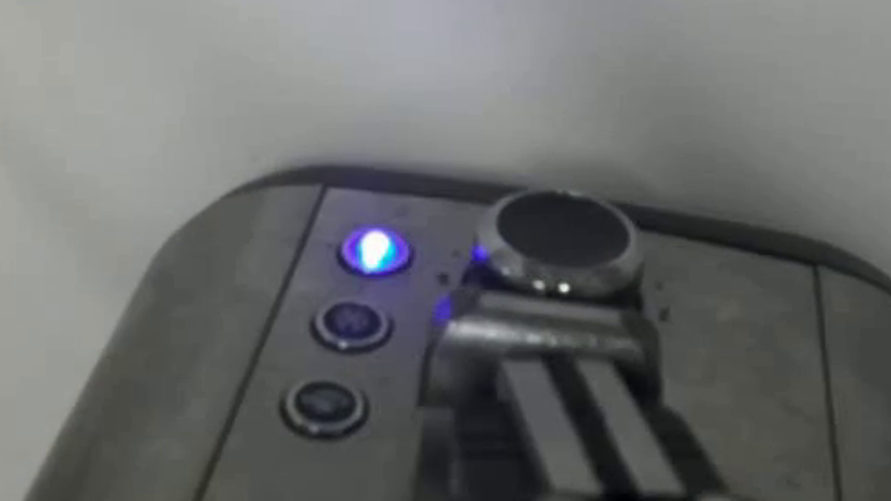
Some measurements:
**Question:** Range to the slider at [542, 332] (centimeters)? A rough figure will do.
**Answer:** 17 centimeters.

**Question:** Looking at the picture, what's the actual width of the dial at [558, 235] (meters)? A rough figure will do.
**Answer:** 0.02 meters.

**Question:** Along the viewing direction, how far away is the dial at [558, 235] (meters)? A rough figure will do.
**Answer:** 0.18 meters.

